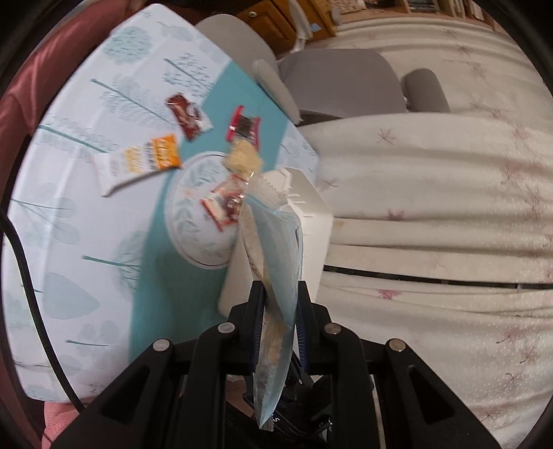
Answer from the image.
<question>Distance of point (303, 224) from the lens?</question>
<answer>60.3 centimetres</answer>
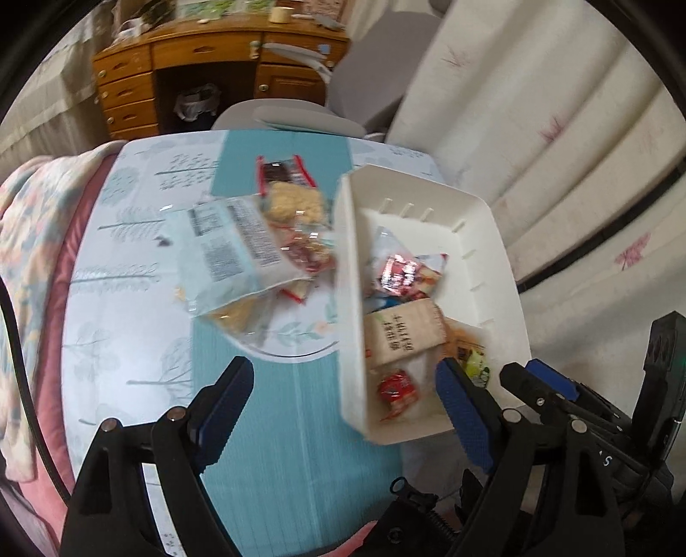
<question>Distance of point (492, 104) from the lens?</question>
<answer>34.8 centimetres</answer>
